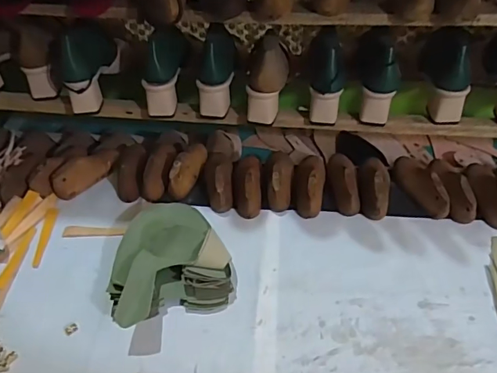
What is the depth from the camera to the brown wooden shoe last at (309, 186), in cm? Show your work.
Opposite edges: (309, 155), (309, 217)
Actual size across the line of sight: about 10.8 cm
Size in the image = 217 - 155 = 62 px
Focal length: about 450 px
Depth = focal length * actual size / size in the image = 450 * 10.8 / 62 = 78.4 cm
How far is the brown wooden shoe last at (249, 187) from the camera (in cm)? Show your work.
Opposite edges: (246, 156), (248, 218)
Actual size across the line of sight: about 10.8 cm
Size in the image = sqrt((248 - 246)^2 + (218 - 156)^2) = 62 px
Depth = focal length * actual size / size in the image = 450 * 10.8 / 62 = 78.4 cm
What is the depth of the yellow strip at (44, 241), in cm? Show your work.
Opposite edges: (54, 207), (34, 267)
Actual size across the line of sight: about 10.6 cm
Size in the image = sqrt((54 - 34)^2 + (267 - 207)^2) = 63 px
Depth = focal length * actual size / size in the image = 450 * 10.6 / 63 = 75.7 cm
